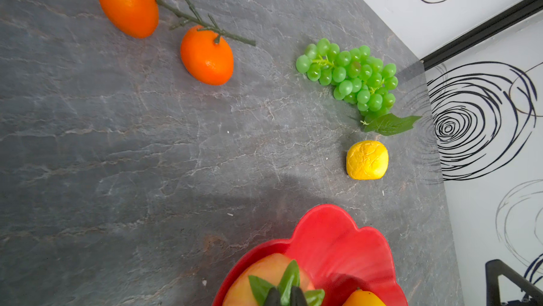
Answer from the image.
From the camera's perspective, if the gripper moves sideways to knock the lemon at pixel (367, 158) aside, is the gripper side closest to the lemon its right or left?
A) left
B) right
B
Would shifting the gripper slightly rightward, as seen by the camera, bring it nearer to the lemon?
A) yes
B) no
A
